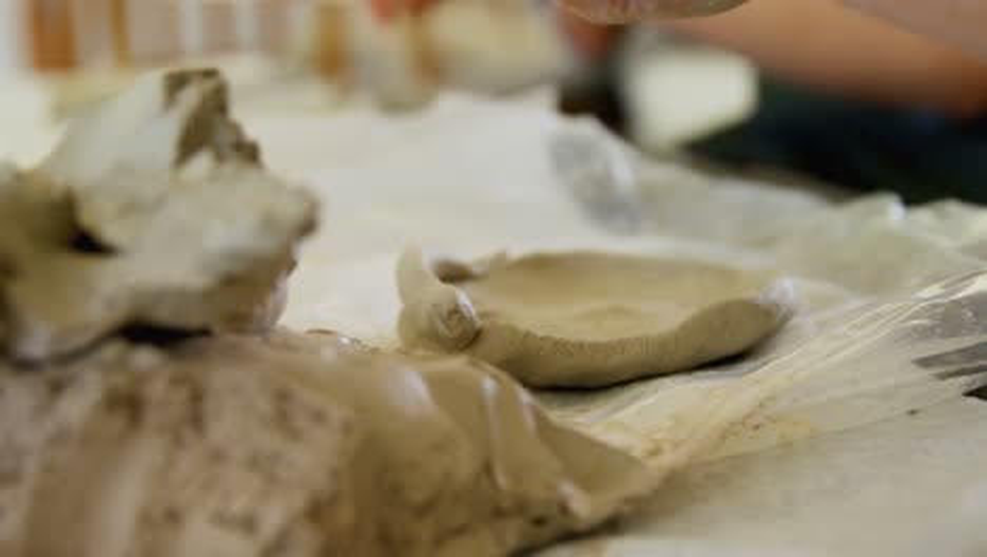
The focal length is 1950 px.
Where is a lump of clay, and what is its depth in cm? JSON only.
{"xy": [585, 315], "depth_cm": 64.1}
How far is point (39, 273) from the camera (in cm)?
46.2
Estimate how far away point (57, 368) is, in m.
0.46
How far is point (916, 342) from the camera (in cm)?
60.4
